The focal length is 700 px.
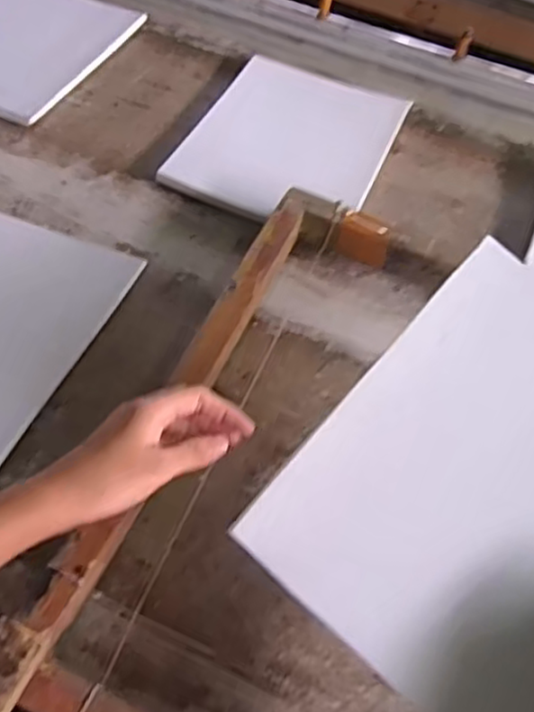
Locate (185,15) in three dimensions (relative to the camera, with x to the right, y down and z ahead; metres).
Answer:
(-0.115, -0.474, 0.932)

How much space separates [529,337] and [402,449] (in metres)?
0.111

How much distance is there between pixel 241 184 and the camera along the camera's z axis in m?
0.759

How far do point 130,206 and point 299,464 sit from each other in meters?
0.386

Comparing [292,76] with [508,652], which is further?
[292,76]

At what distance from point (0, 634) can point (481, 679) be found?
0.280 metres

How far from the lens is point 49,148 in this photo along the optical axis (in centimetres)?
76.0

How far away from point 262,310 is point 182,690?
32.8cm

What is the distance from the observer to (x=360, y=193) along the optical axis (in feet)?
2.545

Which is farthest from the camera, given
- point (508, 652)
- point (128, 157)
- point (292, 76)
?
point (292, 76)

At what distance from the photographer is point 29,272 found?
2.085 ft

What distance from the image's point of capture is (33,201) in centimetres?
70.4

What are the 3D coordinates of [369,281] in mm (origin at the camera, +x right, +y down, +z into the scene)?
(101, -78, 711)

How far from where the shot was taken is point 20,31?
2.851 ft

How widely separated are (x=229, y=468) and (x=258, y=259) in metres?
0.197

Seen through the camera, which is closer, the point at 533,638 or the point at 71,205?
the point at 533,638

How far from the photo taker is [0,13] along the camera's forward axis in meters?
0.881

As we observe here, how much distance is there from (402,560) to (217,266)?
0.351 m

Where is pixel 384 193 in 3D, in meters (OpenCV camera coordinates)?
(0.131, -0.187, 0.794)

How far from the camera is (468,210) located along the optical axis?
0.785 metres

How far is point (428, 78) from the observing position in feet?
2.982

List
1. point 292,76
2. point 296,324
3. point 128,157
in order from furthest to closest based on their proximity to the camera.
point 292,76 > point 128,157 > point 296,324

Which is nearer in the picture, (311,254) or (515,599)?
(515,599)
